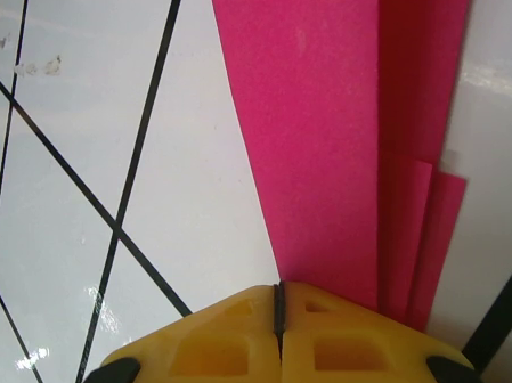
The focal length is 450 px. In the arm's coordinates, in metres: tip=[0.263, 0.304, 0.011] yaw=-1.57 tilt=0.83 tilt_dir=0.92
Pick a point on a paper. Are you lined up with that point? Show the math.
Paper: pixel (330, 72)
Where the gripper would land if lowered straight down: (296, 305)
Offset right in the picture ≈ 0.014 m
Offset up in the picture ≈ 0.048 m
Picture right, in the arm's axes = (cos(yaw), sin(yaw)) = (cos(-1.57), sin(-1.57)) = (0.001, -1.000)
Picture up, in the arm's axes = (-sin(yaw), cos(yaw)) = (1.000, 0.001)
Move = offset right × picture right + offset up × picture up = 0.014 × (0.001, -1.000) + 0.048 × (1.000, 0.001) = (0.048, -0.014) m
New position = tip + move = (0.263, 0.304) + (0.048, -0.014) = (0.311, 0.290) m
Length of the move = √(0.048² + (-0.014)²) = 0.050 m
Lined up (within 0.02 m)? 0.050 ≥ 0.02, so no
